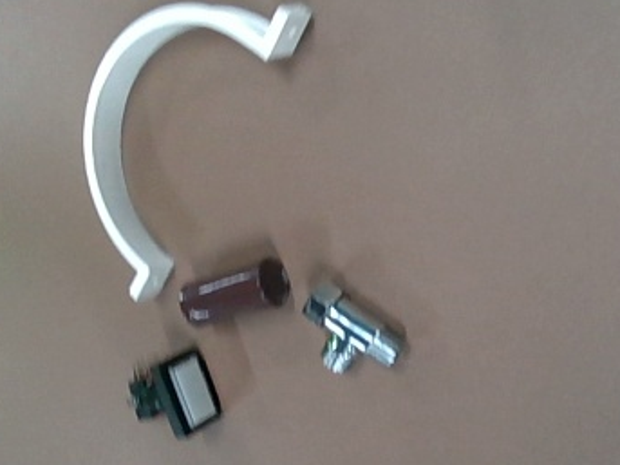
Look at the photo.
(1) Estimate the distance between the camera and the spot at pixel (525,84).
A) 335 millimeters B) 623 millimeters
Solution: A
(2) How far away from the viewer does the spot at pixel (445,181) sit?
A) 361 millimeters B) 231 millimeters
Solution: A
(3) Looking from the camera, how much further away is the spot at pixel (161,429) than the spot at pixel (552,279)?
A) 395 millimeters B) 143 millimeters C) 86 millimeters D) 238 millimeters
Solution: B
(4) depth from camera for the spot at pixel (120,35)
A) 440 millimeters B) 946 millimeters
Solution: A
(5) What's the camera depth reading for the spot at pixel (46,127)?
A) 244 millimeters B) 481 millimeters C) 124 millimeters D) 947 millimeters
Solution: B
